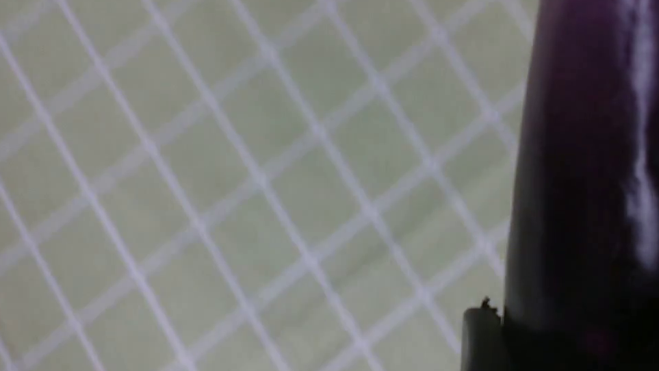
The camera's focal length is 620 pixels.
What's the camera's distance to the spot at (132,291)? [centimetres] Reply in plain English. From where the picture was taken, the spot at (132,291) is about 33.7 centimetres away.
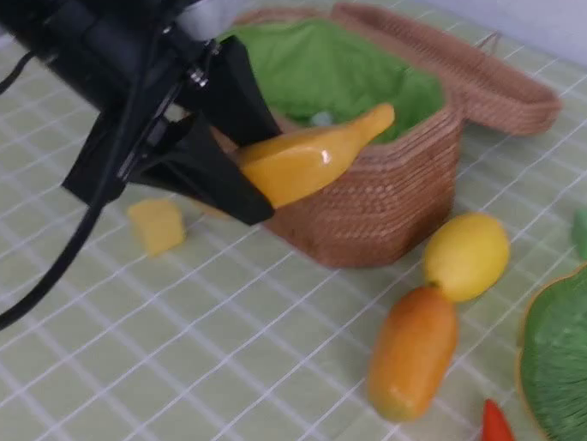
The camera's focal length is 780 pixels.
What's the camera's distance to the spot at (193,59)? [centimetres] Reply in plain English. From where the picture was taken, the spot at (193,59) is about 38.7 centimetres away.
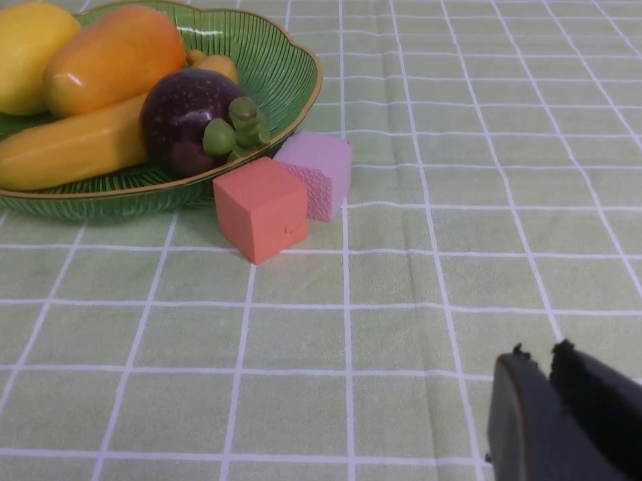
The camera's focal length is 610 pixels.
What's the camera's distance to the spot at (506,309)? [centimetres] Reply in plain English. From where the picture was taken, the spot at (506,309) is about 29.0 centimetres away.
